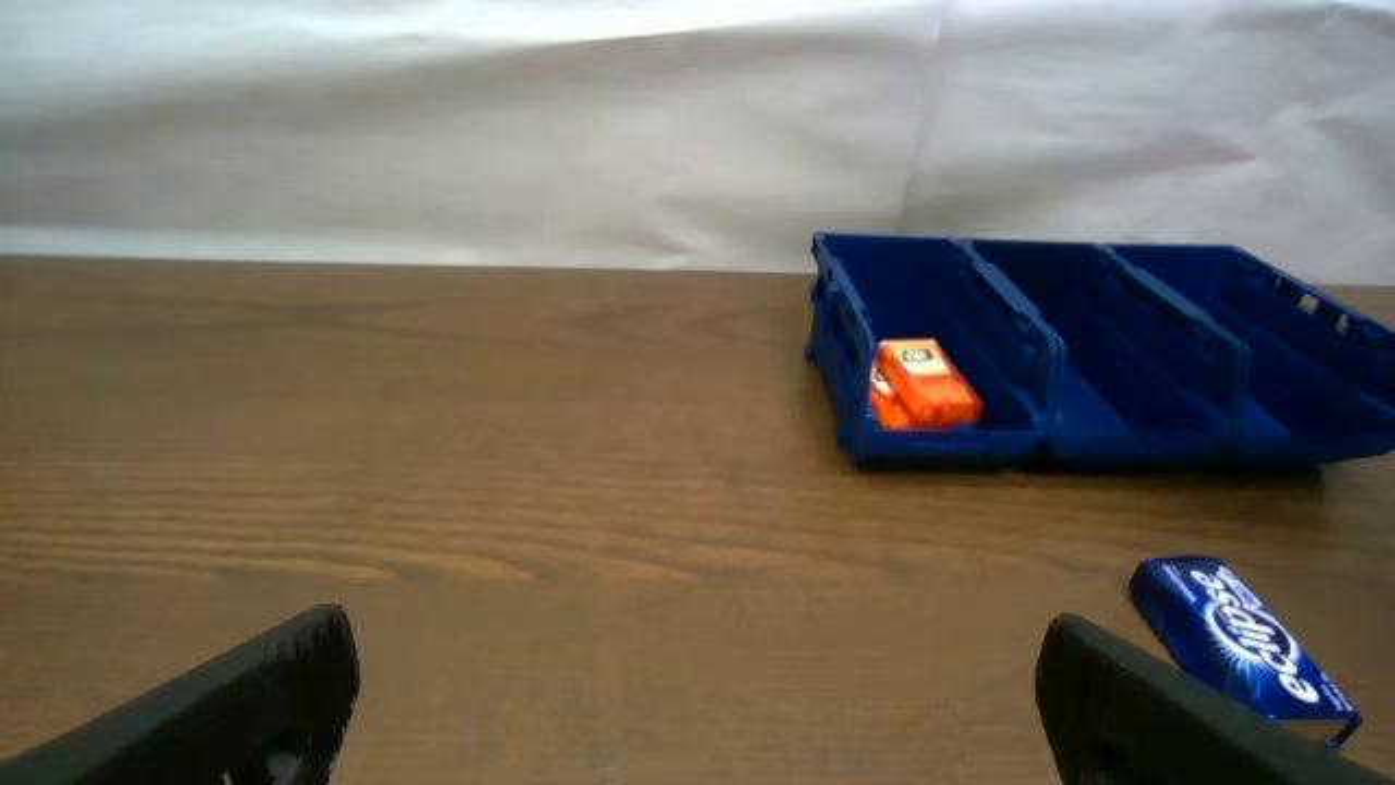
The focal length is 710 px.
1. Between the orange candy located at 923,382 and the image centre, which has the smaller pixel x-coordinate, the object or the centre?
The centre.
2. Suppose the picture is rotated 270 degrees counterclockwise. Is the tray located at 1047,371 then in the bottom or top half?
Bottom.
3. Does moving the orange candy located at 923,382 to the image centre require increasing its x-coordinate?
No.
